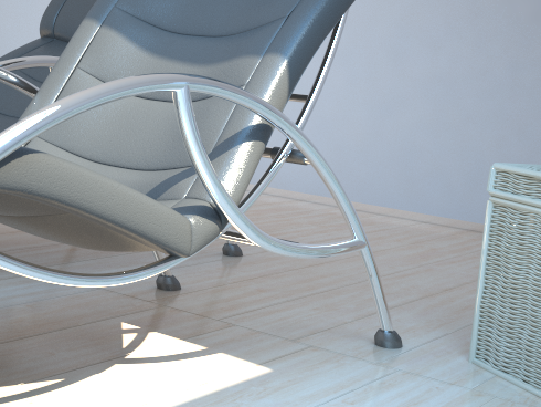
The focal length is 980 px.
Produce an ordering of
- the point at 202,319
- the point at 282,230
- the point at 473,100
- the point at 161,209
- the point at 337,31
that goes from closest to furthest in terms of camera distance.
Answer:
the point at 161,209, the point at 337,31, the point at 202,319, the point at 282,230, the point at 473,100

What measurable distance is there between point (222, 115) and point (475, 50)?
2830mm

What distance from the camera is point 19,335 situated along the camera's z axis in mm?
2394

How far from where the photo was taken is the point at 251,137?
6.60ft

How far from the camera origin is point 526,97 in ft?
14.8

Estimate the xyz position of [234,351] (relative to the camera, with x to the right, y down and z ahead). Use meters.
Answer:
(-0.09, 0.36, 2.41)

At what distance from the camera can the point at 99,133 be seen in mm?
2262

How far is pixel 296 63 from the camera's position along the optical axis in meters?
2.10

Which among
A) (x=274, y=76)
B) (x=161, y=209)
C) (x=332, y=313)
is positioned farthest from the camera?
(x=332, y=313)

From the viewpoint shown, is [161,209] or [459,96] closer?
[161,209]

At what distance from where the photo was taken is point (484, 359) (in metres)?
2.45

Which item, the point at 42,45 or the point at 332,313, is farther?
the point at 42,45

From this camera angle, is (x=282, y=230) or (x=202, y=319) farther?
(x=282, y=230)

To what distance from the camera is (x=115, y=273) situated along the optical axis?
5.78 ft

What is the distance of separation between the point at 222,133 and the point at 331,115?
3123 mm

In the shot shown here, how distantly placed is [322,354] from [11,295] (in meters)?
0.92

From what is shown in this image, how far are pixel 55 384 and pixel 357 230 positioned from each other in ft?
2.52

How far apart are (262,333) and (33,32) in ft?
14.2

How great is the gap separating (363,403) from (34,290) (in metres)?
1.16

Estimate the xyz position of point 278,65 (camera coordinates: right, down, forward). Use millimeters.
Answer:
(18, -293, 2079)

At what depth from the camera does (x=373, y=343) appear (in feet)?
8.48

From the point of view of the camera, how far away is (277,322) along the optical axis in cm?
271

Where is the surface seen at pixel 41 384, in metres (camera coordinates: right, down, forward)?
(-0.48, 0.38, 2.06)
